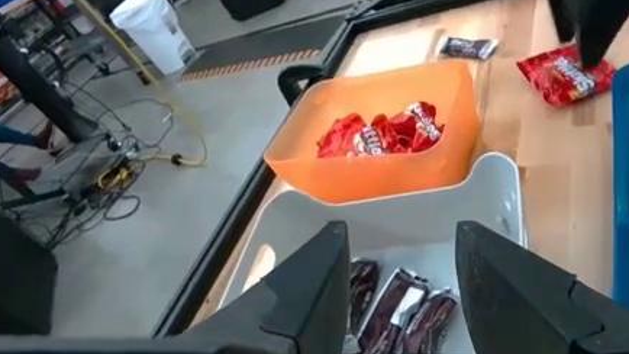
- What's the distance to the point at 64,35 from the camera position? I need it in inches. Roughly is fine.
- 173 inches
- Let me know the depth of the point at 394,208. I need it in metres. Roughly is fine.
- 0.35 metres
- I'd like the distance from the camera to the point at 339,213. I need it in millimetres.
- 374 millimetres
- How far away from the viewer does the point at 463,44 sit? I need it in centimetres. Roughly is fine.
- 54 centimetres
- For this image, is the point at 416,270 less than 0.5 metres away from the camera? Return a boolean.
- true
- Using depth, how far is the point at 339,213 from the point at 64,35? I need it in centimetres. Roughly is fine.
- 480 centimetres
